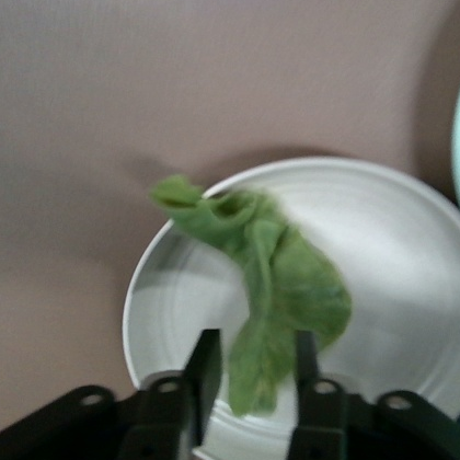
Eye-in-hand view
<question>Left or right: which way must the jaws travel to line up with the wrinkly dark green lettuce leaf at pixel (x=296, y=290)?</question>
<answer>right</answer>
<question>Up or down in my own frame, to aim at the wrinkly dark green lettuce leaf at pixel (x=296, y=290)?</question>
<answer>up</answer>
